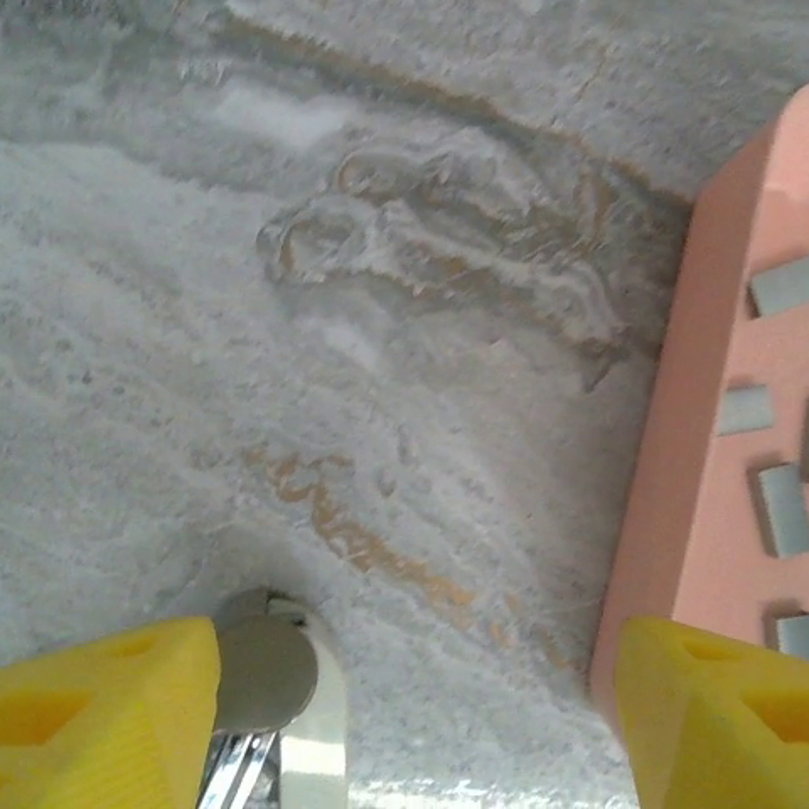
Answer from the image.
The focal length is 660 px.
The distance separating the salmon-pink plastic tray seen at column 698, row 422 from the fingertips is 9.6 cm.
The straight-line distance between the gripper tips and the cream mini stapler seen at column 282, row 717 is 6.7 cm.
